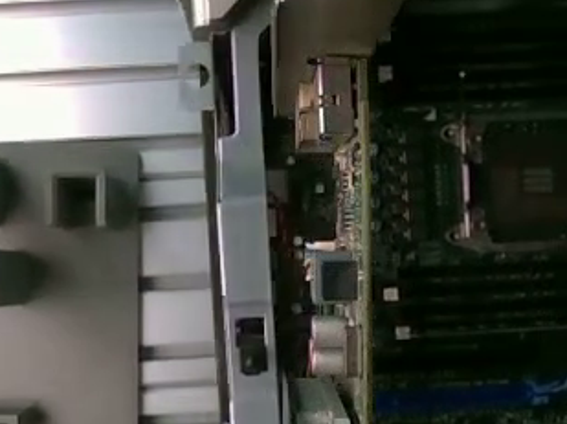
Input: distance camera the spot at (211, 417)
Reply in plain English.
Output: Along the camera's viewing axis, the spot at (211, 417) is 40.4 cm out.
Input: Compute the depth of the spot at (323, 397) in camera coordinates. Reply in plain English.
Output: The spot at (323, 397) sits 14.7 cm from the camera.
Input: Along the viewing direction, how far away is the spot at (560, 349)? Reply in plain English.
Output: The photo places the spot at (560, 349) at a depth of 39.2 cm.
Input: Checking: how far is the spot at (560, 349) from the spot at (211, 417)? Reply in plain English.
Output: The distance from the spot at (560, 349) to the spot at (211, 417) is 19.9 cm.
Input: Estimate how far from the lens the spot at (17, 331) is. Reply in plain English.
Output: The distance between the lens and the spot at (17, 331) is 40.4 cm.
